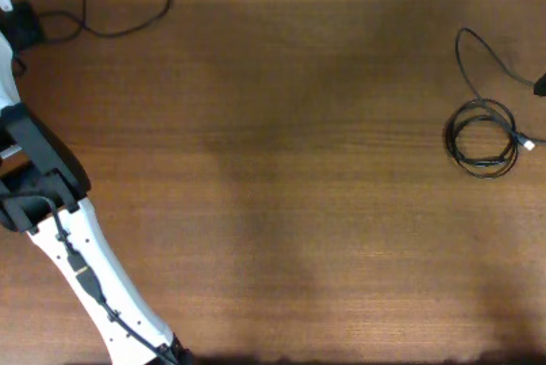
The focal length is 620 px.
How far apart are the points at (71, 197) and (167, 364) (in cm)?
21.2
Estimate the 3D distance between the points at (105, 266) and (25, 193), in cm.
11.5
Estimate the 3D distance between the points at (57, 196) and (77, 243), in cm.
5.6
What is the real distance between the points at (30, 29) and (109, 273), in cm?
45.8
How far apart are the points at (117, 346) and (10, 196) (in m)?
0.199
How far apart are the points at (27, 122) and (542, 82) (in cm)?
56.5
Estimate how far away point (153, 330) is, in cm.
69.2
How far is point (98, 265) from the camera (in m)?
0.677
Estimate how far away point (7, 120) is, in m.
0.631
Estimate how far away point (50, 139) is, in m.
0.652
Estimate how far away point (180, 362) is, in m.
0.690
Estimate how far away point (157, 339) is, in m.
0.688
